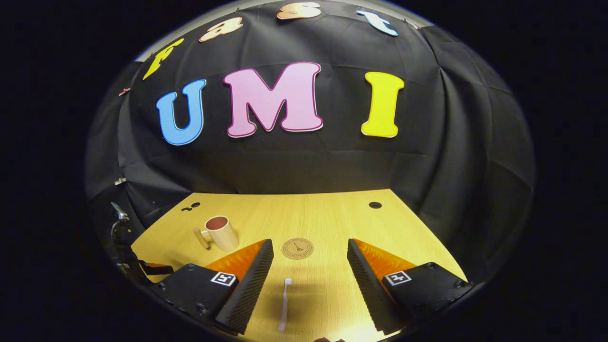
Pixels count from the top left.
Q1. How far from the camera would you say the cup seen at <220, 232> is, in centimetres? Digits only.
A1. 31.9

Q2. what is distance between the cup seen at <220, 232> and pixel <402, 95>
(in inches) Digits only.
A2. 31.7

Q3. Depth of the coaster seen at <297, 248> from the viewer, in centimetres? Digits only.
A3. 37.3

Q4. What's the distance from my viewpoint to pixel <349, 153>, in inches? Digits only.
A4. 22.1

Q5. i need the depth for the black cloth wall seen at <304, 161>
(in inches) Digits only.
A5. 23.0

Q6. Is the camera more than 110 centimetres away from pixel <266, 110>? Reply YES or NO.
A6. NO.

